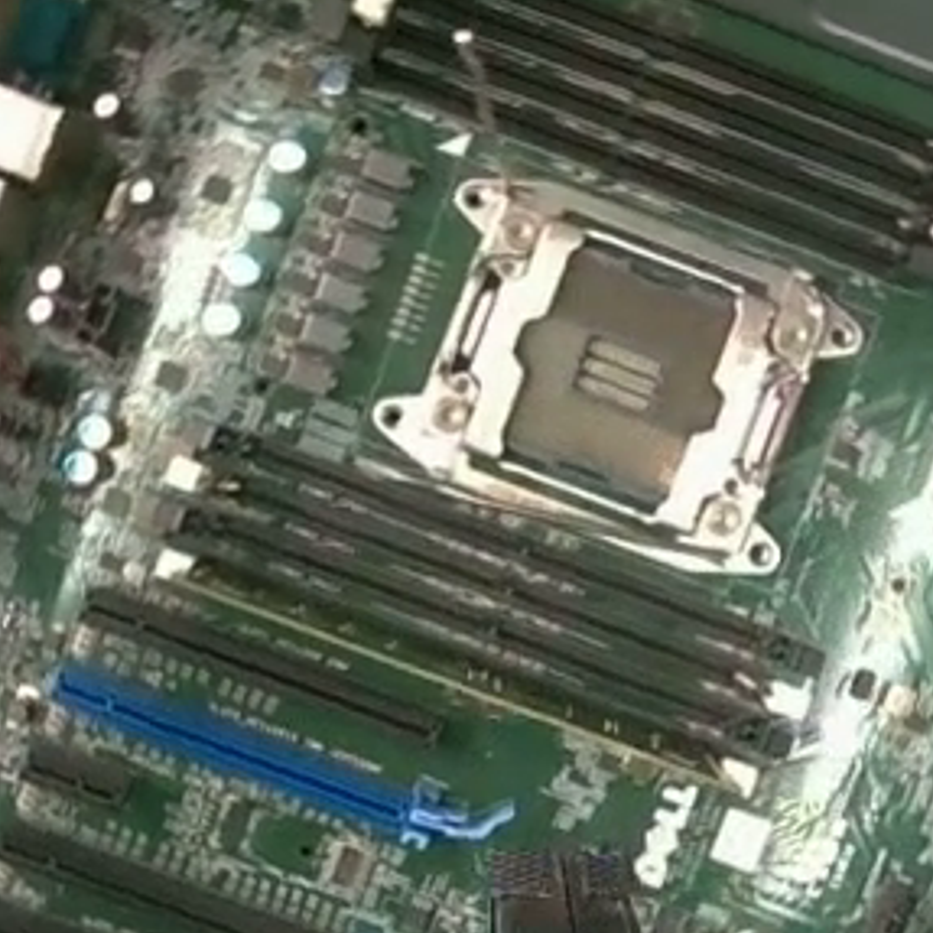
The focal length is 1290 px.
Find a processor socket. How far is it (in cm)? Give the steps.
Location: (625, 362)
Edge pixels: (452, 315), (781, 438)
Size in pixels = sqrt((781 - 452)^2 + (438 - 315)^2) = 351 px
Physical size ≈ 8.4 cm
Depth = focal length * physical size / size in pixels = 1290 * 8.4 / 351 = 30.9 cm
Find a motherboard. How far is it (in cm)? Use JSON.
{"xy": [473, 417], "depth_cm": 30.7}
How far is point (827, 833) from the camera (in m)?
0.31
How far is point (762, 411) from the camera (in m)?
0.31
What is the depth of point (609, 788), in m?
0.31
